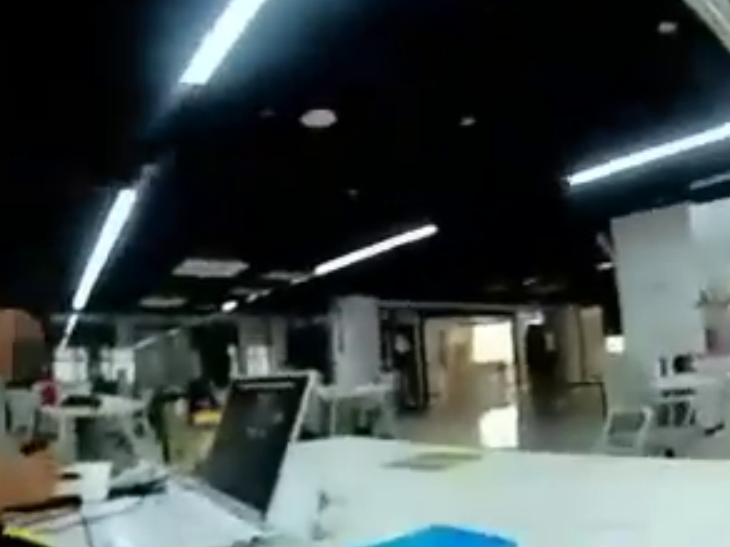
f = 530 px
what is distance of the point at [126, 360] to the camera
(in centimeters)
502.6 centimeters from the camera.
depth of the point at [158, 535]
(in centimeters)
The point at [158, 535] sits about 66.3 centimeters away.
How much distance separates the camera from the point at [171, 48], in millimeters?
Maybe 2491 millimeters.
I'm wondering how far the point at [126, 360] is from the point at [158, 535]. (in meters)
Best guess: 4.904 meters.
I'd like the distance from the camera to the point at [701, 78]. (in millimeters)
Roughly 2567 millimeters from the viewpoint.
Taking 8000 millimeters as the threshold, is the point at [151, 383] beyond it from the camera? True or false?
false
